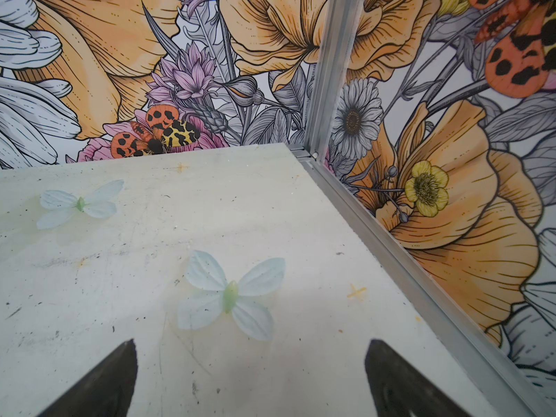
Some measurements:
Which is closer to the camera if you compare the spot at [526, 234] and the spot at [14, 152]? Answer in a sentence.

It's the spot at [526, 234].

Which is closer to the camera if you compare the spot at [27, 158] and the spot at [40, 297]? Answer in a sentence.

It's the spot at [40, 297].

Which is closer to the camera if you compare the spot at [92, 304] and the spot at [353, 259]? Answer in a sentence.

It's the spot at [92, 304].

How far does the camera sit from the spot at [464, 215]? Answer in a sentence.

I'd say 0.283 m.

